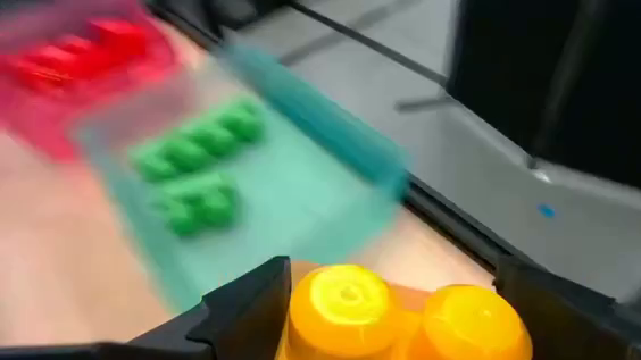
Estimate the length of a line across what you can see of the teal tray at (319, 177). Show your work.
Real size ≈ 19.4 cm
Edges: (129, 231), (356, 119)
Size in the image = √((356 - 129)² + (231 - 119)²) = 253 px
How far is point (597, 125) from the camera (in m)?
1.205
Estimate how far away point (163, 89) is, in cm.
35.9
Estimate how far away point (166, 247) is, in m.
0.301
